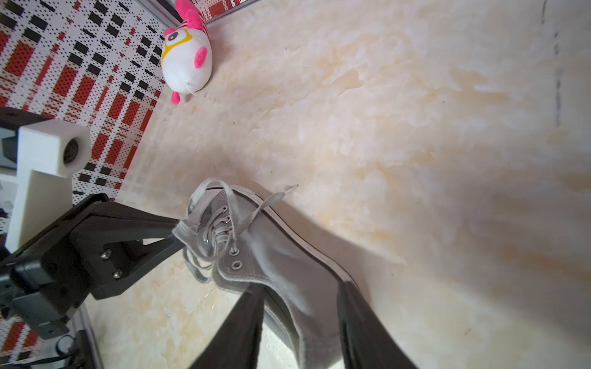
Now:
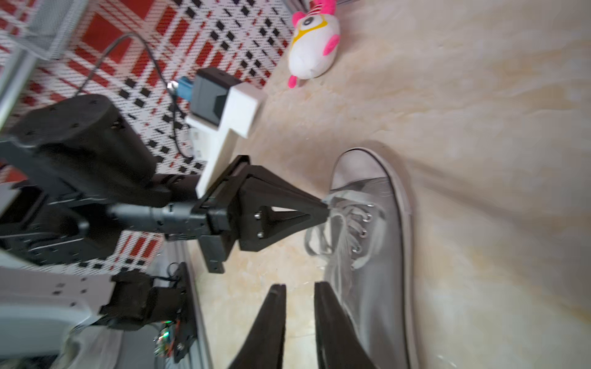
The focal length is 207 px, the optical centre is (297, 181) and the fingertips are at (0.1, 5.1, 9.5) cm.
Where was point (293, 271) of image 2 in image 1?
[194, 288]
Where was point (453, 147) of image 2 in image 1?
[301, 131]
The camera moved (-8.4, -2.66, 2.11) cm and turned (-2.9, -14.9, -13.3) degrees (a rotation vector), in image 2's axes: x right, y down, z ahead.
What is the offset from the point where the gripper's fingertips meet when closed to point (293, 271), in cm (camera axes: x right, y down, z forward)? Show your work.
Match in image 1: (194, 288)
Lens distortion: small
With the camera's turn undone = (194, 288) rotated by (2.9, 14.9, 13.3) degrees = (238, 248)
Disparity in x = 238 - 293 = -55 px
Pixels from centre = 238 - 297 = -59 px
Depth = (focal length * move right - pixels from centre * move ahead) / disparity = (207 * (-8.4) - (-59) * 2.11) / (-55) = (-1738.8 - (-124.49)) / (-55) = -1614.31 / (-55) = 29.4 cm
Right of the camera ≈ -0.5 cm
Down from the camera ≈ 11.9 cm
Offset = (right, down, depth) - fingertips = (-0.5, 11.9, 29.4) - (0.1, 5.1, 9.5) = (-0.6, 6.8, 19.9) cm
Between the fingers? no
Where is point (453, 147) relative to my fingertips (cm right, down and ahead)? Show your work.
Match in image 1: (301, 131)
Lens distortion: small
With the camera's turn undone = (301, 131) rotated by (2.9, 14.9, 13.3) degrees = (370, 126)
Disparity in x = 370 - 453 = -83 px
Pixels from centre = 370 - 297 = 73 px
Depth = (focal length * move right - pixels from centre * move ahead) / disparity = (207 * (-8.4) - 73 * 2.11) / (-83) = (-1738.8 - 154.03) / (-83) = -1892.83 / (-83) = 22.8 cm
Right of the camera ≈ 17.2 cm
Down from the camera ≈ -3.5 cm
Offset = (right, down, depth) - fingertips = (17.2, -3.5, 22.8) - (0.1, 5.1, 9.5) = (17.1, -8.6, 13.3) cm
Between the fingers? no
